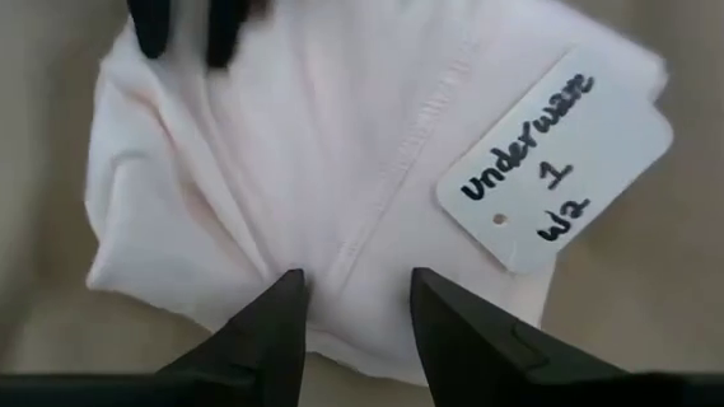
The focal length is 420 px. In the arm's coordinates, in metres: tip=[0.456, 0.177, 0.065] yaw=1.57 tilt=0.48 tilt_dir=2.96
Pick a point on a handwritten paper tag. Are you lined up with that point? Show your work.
Handwritten paper tag: pixel (552, 149)
Going straight down, the gripper lands at: (355, 296)
Offset right in the image ≈ 0.046 m
Offset up in the image ≈ 0.036 m
Image right, in the arm's axes = (cos(yaw), sin(yaw)) = (cos(1.57), sin(1.57)) = (0.001, 1.000)
Image up, in the arm's axes = (-sin(yaw), cos(yaw)) = (-1.000, 0.001)
Move = offset right · image right + offset up · image up = 0.046 · (0.001, 1.000) + 0.036 · (-1.000, 0.001) = (-0.036, 0.046) m
New position = tip + move = (0.456, 0.177) + (-0.036, 0.046) = (0.420, 0.223) m
Length of the move = √((-0.036)² + 0.046²) = 0.058 m
Lined up (within 0.02 m)? 0.058 ≥ 0.02, so no
